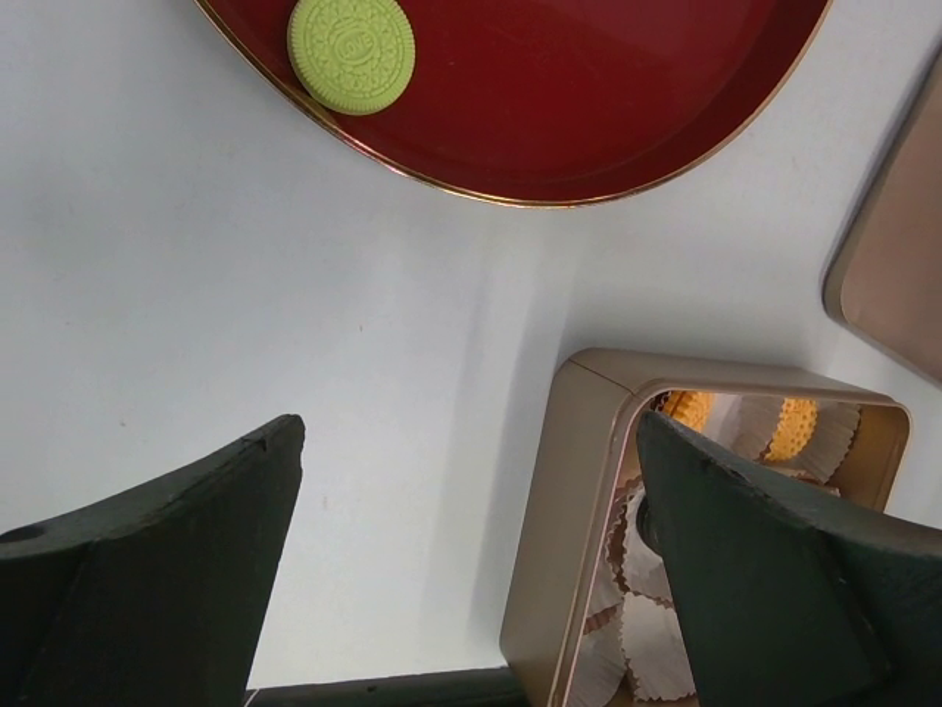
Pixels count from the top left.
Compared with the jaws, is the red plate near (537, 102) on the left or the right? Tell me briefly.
Right, as far as I can tell.
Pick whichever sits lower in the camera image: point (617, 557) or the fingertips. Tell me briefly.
Point (617, 557) is lower in the camera image.
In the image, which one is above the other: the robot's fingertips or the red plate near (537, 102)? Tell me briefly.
In the image, the red plate near (537, 102) is above the robot's fingertips.
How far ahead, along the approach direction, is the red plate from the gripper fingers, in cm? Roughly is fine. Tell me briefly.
Close to 15 centimeters.
